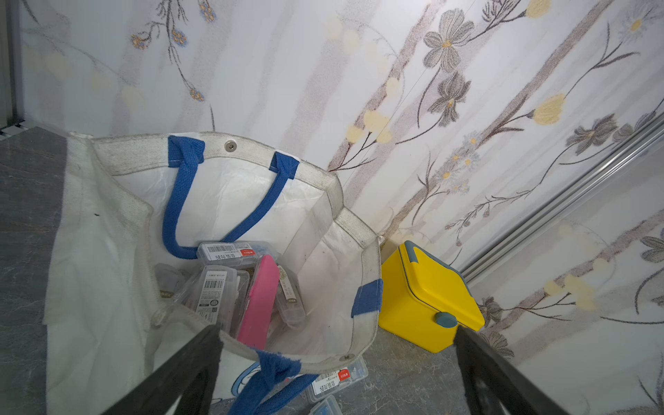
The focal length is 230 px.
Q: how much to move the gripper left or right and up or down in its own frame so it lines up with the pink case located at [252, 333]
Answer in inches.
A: left by 4 in; down by 7 in
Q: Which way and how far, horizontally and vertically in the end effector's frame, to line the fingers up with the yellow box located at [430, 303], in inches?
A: right by 7 in; down by 11 in
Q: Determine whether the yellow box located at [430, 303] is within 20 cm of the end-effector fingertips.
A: no
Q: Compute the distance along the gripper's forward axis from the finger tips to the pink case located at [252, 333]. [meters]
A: approximately 0.12 m
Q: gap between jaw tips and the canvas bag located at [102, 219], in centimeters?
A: approximately 21 cm
